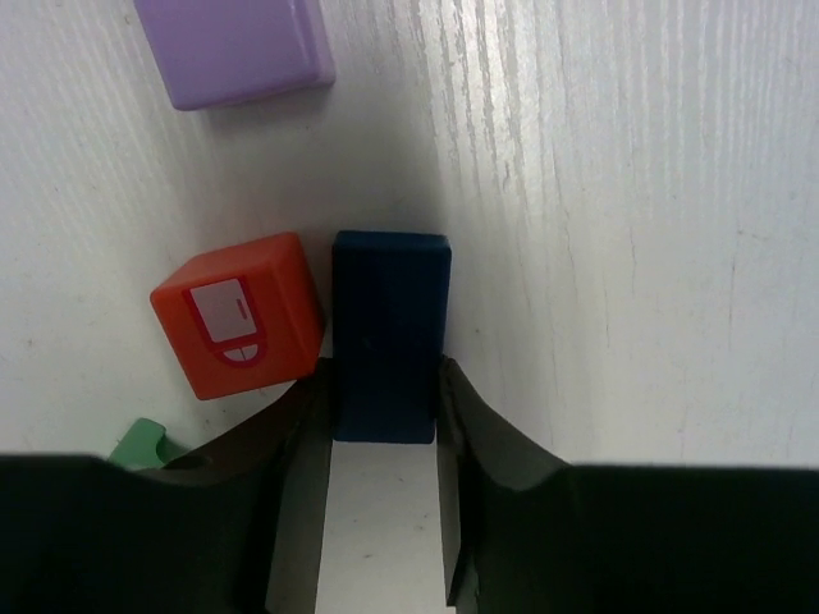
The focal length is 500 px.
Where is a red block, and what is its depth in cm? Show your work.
Location: (237, 312)
Opposite edges: (168, 337), (317, 298)
Span in pixels = √((317 − 168)² + (337 − 298)²) = 154 px
Actual span ≈ 3.7 cm
Distance from the camera = focal length × actual span ÷ span in pixels = 500 × 3.7 ÷ 154 = 12.0 cm
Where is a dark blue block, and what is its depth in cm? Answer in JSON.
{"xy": [390, 275], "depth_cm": 12.2}
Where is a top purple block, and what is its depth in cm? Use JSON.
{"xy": [223, 51], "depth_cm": 9.0}
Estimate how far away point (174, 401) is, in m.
0.155
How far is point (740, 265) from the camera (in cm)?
14.2
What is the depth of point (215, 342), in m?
0.114
